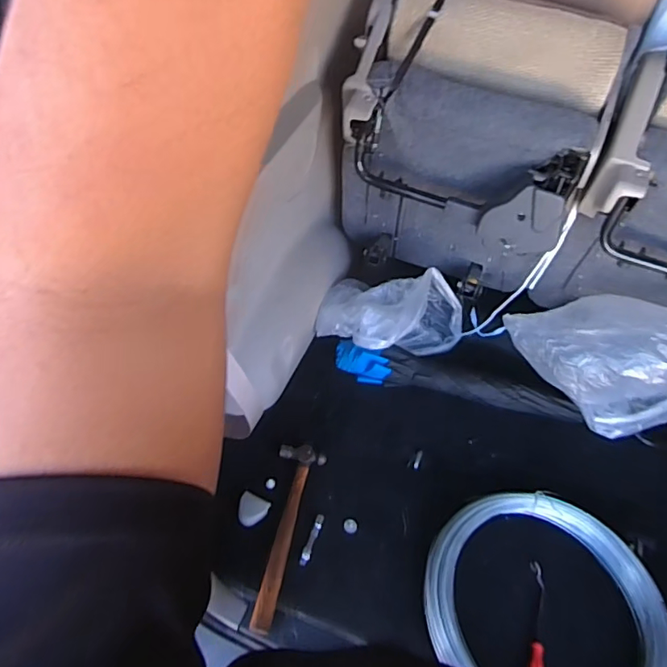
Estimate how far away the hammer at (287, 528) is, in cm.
95.6
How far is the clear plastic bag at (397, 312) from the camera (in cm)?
123.2
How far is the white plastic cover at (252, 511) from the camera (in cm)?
99.4
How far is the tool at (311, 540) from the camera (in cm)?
96.4
